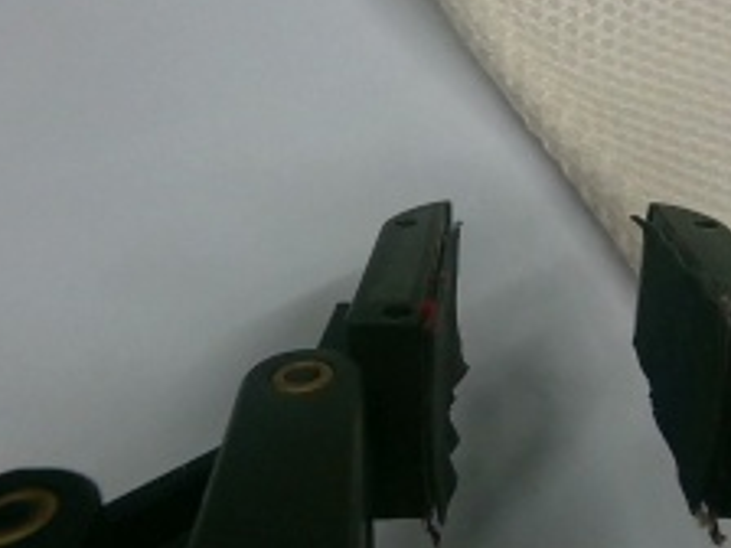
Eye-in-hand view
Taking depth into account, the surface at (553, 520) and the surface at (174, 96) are 11.6 centimetres apart.
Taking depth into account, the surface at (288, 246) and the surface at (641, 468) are 7.6 centimetres apart.
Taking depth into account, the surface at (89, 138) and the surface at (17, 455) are 6.5 centimetres apart.
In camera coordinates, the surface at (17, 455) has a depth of 12.9 centimetres.
